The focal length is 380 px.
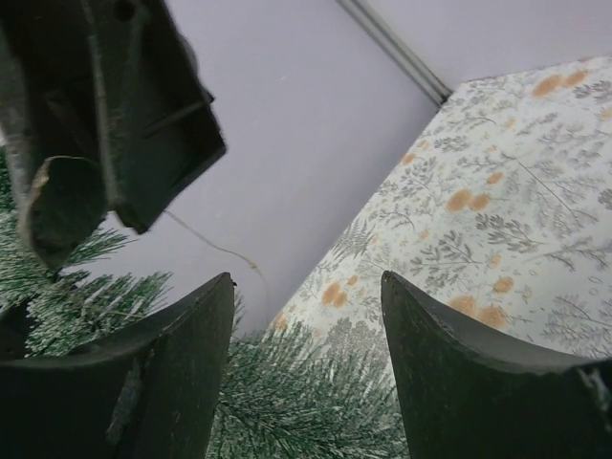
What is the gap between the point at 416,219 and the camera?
0.583 meters

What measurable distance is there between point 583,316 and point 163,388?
343 millimetres

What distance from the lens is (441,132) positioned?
0.685m

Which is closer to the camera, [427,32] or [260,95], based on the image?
[427,32]

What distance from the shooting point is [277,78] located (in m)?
0.739

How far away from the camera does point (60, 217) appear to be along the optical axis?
0.395 feet

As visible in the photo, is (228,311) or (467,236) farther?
(467,236)

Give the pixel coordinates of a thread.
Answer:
(215, 247)

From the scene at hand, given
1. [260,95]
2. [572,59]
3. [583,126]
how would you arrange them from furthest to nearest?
1. [260,95]
2. [572,59]
3. [583,126]

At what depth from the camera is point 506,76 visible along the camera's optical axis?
623 millimetres

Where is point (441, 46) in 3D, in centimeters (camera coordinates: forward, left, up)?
(68.4, -24.2, 34.5)

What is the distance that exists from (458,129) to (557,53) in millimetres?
171

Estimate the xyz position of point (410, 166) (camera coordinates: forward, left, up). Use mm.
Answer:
(702, -189, 125)

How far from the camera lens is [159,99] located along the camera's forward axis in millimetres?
151

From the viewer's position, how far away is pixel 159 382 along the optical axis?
3.04 inches

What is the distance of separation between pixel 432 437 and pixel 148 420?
64mm

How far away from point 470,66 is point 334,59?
0.260 meters

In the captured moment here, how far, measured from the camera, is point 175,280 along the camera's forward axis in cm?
80.3
